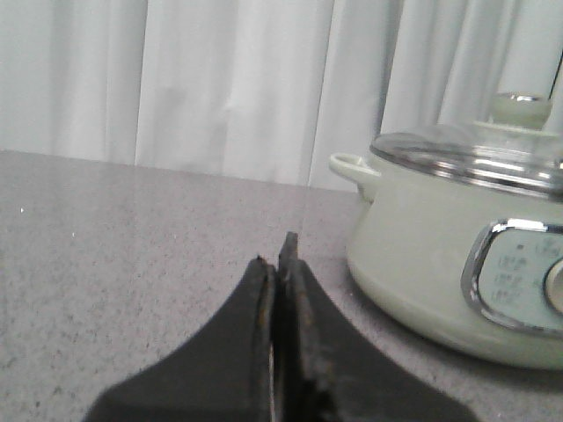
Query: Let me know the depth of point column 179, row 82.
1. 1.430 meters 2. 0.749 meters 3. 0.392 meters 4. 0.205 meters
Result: 2. 0.749 meters
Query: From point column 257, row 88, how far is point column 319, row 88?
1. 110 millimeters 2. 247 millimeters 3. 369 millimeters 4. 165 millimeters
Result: 1. 110 millimeters
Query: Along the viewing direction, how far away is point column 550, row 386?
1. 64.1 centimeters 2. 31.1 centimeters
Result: 2. 31.1 centimeters
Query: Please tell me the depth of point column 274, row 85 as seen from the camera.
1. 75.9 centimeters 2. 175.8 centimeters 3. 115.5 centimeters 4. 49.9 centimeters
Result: 1. 75.9 centimeters
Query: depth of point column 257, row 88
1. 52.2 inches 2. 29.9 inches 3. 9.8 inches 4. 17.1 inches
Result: 2. 29.9 inches
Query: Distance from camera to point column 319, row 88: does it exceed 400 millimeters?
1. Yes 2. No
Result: 1. Yes
